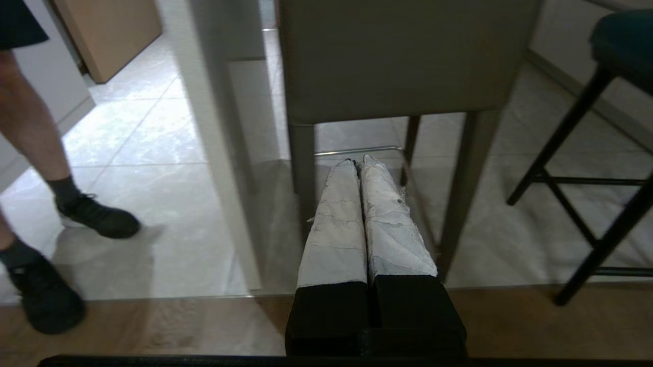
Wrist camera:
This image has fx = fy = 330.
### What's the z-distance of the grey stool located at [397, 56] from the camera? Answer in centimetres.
47.5 centimetres

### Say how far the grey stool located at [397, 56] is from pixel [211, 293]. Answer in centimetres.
76.7 centimetres

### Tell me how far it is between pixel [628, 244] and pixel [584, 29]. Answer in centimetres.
117.5 centimetres

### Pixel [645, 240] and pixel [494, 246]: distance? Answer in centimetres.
48.3 centimetres

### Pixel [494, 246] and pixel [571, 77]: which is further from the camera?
Pixel [571, 77]

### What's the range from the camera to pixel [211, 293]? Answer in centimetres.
90.3 centimetres

